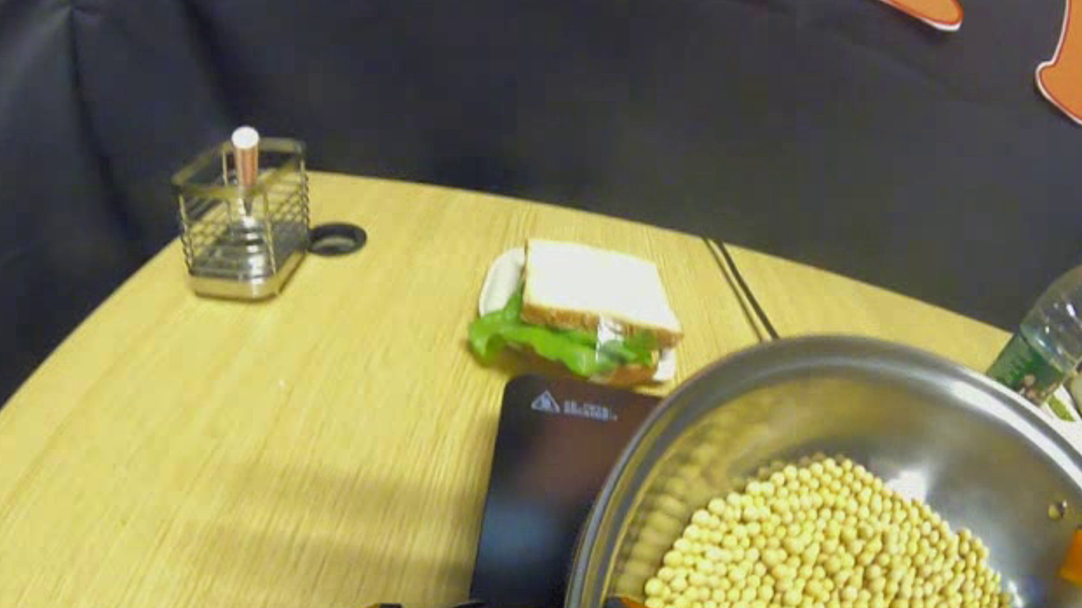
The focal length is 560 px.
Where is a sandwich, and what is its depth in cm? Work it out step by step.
Position in the image: (586, 316)
Endpoints: (509, 298), (680, 330)
Size in pixels = sqrt((680 - 509)^2 + (330 - 298)^2) = 174 px
True size ≈ 11.5 cm
Distance from the camera = focal length * true size / size in pixels = 560 * 11.5 / 174 = 37.0 cm
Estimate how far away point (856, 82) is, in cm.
41.4
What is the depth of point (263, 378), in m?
0.32
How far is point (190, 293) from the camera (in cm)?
37.2
